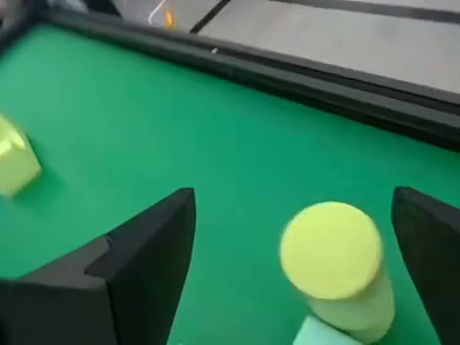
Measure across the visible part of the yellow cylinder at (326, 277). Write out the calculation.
Physical size ≈ 2.7 cm
Edges: (292, 285), (384, 264)
Size in pixels = √((384 − 292)² + (285 − 264)²) = 94 px
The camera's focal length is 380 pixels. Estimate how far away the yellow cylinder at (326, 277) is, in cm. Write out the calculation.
Distance = focal length × physical size ÷ size in pixels = 380 × 2.7 ÷ 94 = 10.9 cm
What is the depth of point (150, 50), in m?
0.314
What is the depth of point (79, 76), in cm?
34.1
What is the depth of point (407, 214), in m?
0.097
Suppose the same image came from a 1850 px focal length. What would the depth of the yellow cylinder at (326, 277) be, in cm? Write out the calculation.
Distance = focal length × physical size ÷ size in pixels = 1850 × 2.7 ÷ 94 = 53.1 cm
